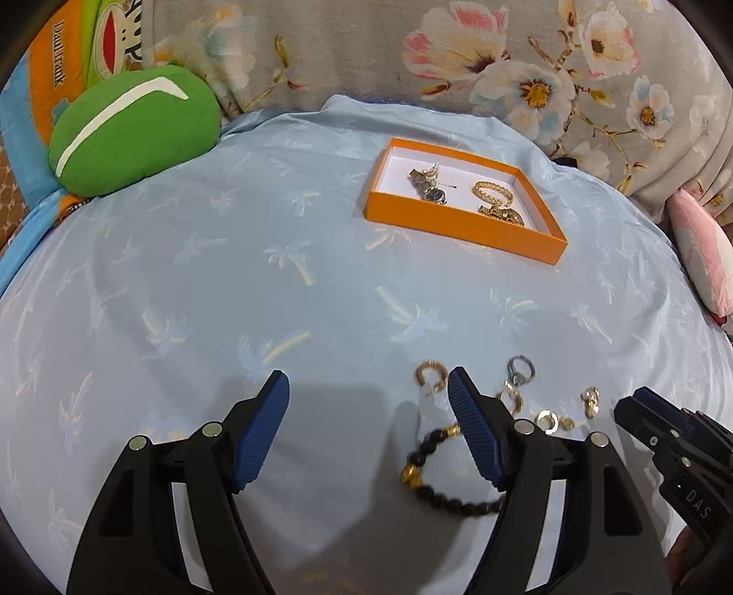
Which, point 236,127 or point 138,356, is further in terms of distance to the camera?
point 236,127

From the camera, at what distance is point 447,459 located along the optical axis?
118 millimetres

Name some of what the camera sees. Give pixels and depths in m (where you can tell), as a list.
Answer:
- green cushion [133, 128]
- pink pillow [701, 247]
- floral blanket [504, 60]
- black bead bracelet [451, 503]
- orange tray [463, 228]: 0.244 m

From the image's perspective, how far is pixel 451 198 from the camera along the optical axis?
31.6 centimetres

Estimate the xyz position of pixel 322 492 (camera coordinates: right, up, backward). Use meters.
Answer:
(-0.020, -0.087, -0.103)

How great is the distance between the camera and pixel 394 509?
0.10 meters

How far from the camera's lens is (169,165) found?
339mm

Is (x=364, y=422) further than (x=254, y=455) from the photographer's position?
Yes

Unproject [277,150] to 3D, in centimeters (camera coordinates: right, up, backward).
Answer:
(-12.9, 21.2, -35.4)

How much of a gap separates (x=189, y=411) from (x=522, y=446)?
0.489ft

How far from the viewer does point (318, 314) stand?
0.17m

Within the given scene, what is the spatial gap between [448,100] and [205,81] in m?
0.49

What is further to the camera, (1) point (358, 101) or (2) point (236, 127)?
(2) point (236, 127)

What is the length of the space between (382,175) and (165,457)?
326 mm

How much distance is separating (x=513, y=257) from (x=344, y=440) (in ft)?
0.73

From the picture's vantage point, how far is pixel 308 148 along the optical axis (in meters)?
0.38

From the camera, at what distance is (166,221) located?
23.3 cm

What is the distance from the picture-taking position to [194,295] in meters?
0.17
